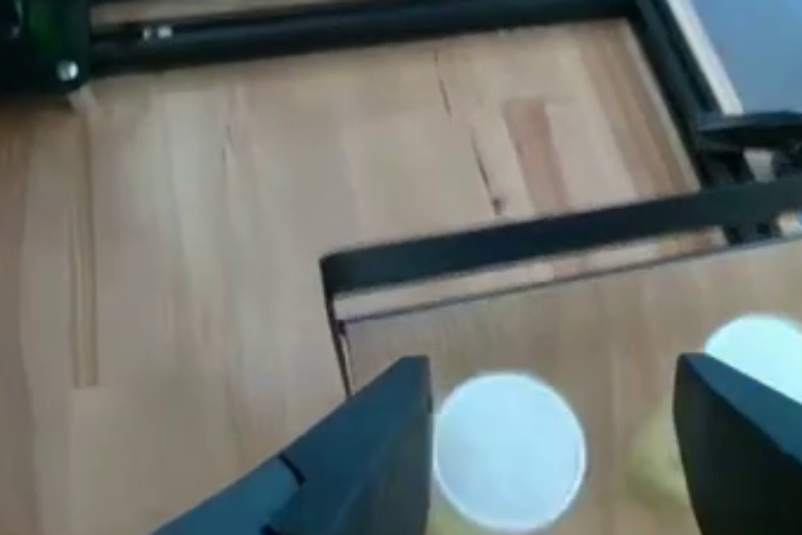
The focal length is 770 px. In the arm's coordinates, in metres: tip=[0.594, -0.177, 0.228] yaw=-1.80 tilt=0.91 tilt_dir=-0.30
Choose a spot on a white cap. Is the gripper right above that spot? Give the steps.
White cap: at (507, 450)
Spot straight below the gripper: (543, 437)
Gap right in the image ≈ -0.007 m
Gap up in the image ≈ -0.003 m
Image right, in the arm's axes = (cos(yaw), sin(yaw)) = (cos(-1.80), sin(-1.80)) = (-0.227, -0.974)
Image up, in the arm's axes = (-sin(yaw), cos(yaw)) = (0.974, -0.227)
Move = gap right × image right + gap up × image up = -0.007 × (-0.227, -0.974) + (-0.003) × (0.974, -0.227) = (-0.001, 0.007) m
New position = tip + move = (0.594, -0.177) + (-0.001, 0.007) = (0.593, -0.170) m
Length of the move = √((-0.001)² + 0.007²) = 0.007 m
Lined up (within 0.02 m)? 0.007 < 0.02, so yes
